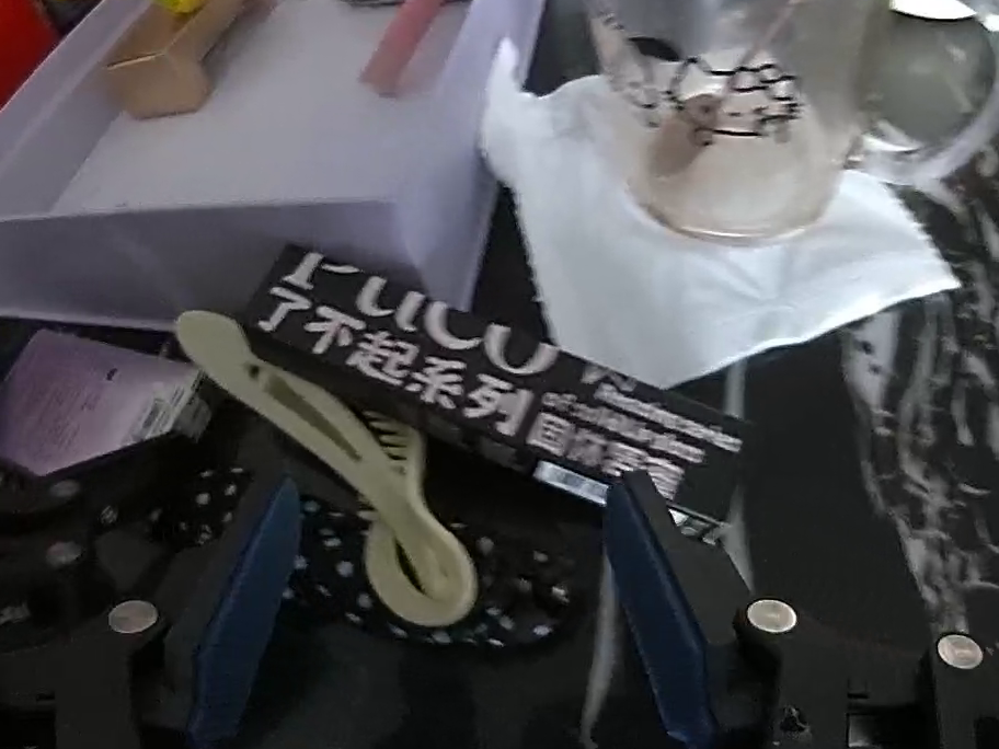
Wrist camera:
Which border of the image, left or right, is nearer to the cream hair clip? Left.
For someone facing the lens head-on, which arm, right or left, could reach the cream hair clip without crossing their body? Right.
